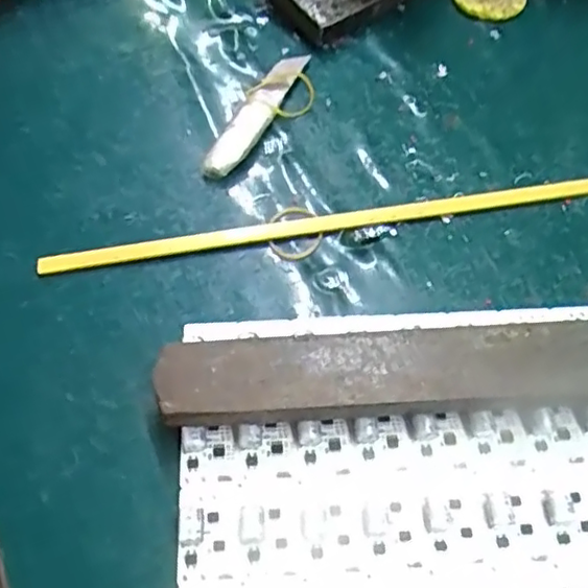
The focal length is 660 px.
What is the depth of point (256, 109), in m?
0.37
